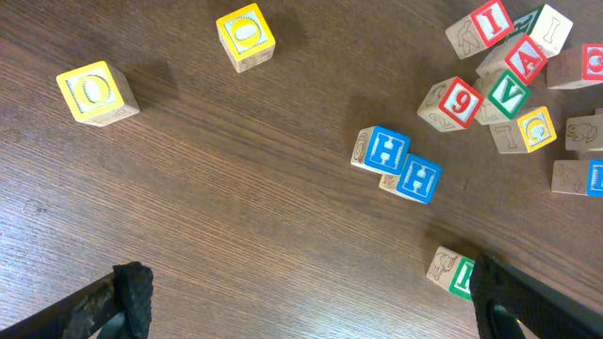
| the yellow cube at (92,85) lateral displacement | 13 cm to the left |
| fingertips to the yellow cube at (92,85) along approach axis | 12 cm |
